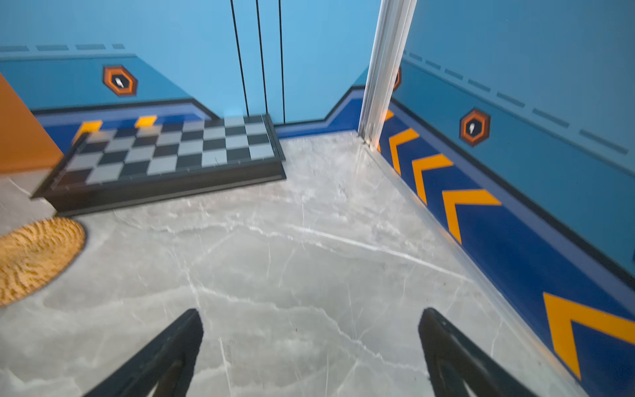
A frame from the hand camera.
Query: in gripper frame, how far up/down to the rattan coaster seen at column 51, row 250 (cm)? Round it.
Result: down 9 centimeters
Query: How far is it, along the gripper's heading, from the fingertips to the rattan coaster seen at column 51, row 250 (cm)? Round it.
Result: 14 centimeters
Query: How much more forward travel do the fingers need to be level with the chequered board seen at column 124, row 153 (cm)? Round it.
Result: 27 centimeters
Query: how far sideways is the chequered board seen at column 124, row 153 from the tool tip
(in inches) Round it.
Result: left 11 inches
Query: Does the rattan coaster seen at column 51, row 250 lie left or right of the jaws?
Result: left
